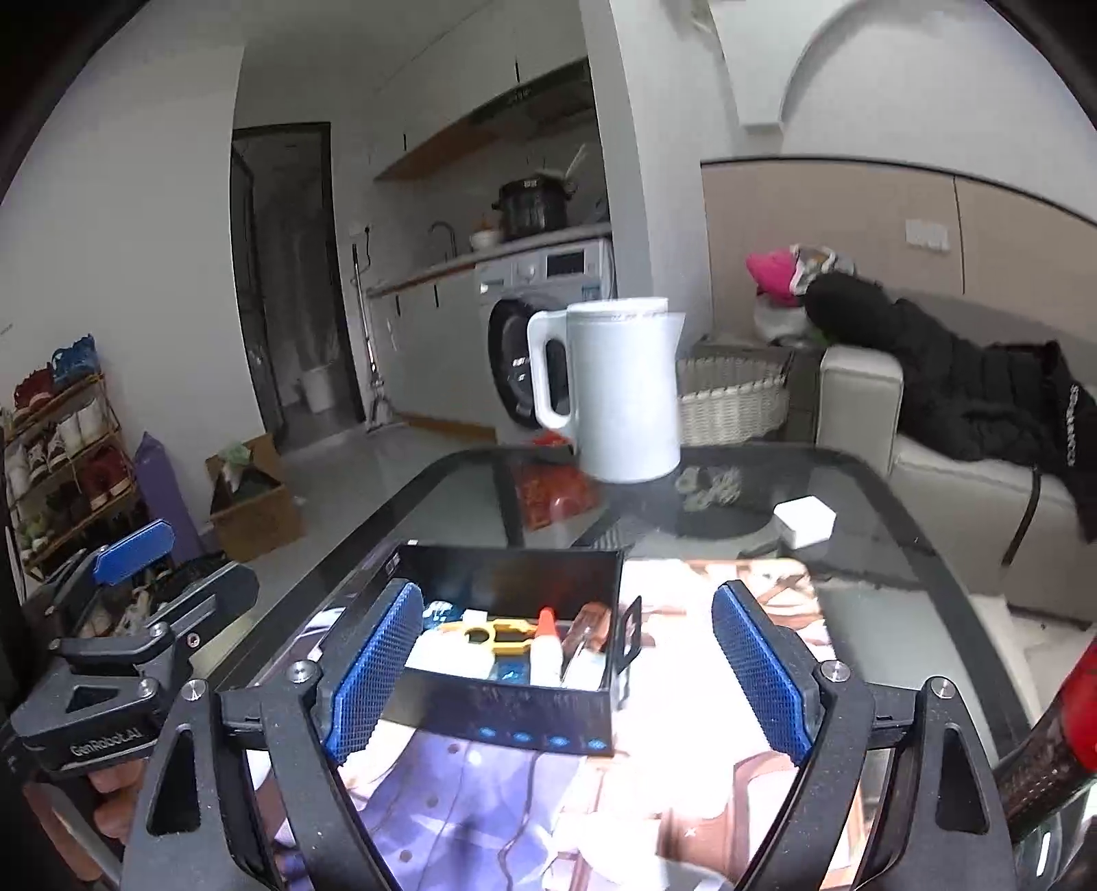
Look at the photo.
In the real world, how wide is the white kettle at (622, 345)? 192 millimeters
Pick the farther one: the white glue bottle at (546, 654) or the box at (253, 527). The box
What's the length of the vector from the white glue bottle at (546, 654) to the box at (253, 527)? 1438 millimeters
